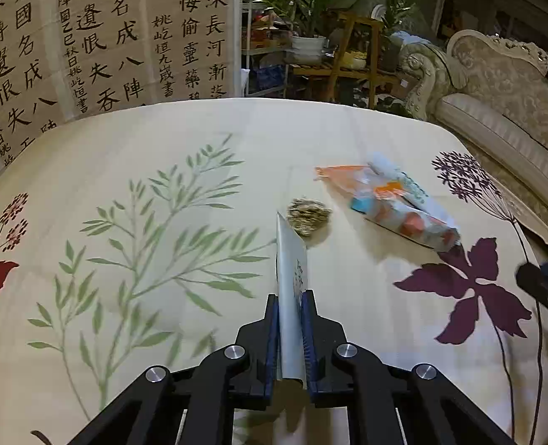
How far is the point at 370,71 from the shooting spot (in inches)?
38.19

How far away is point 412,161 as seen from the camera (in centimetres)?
24.5

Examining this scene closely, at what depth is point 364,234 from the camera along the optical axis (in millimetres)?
175

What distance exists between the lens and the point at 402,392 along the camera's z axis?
0.186 feet

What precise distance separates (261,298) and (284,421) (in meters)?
0.070

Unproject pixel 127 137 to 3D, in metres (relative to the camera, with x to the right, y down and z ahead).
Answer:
(-0.183, -0.108, 0.271)

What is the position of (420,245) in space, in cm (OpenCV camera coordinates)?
(10.9, 1.6, 16.9)

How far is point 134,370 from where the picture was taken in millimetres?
107

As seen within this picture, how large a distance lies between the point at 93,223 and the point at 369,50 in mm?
1215

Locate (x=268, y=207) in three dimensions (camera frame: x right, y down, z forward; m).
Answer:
(-0.004, -0.011, 0.190)

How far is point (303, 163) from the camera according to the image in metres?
0.229

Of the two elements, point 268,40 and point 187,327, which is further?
point 268,40

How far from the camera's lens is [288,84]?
129.7 centimetres

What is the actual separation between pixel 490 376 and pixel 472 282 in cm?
7.3

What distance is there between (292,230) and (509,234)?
226 mm

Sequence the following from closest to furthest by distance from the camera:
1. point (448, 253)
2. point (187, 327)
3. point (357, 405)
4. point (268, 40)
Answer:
point (357, 405) → point (187, 327) → point (448, 253) → point (268, 40)

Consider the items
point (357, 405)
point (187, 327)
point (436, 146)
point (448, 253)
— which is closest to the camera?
point (357, 405)

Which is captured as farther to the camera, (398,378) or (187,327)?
(187,327)

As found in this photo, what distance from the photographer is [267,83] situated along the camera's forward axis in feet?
4.038

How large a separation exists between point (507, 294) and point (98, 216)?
0.345 meters

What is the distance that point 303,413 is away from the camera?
9.8 cm

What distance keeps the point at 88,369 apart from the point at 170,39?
888 millimetres

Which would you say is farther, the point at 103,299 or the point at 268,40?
the point at 268,40
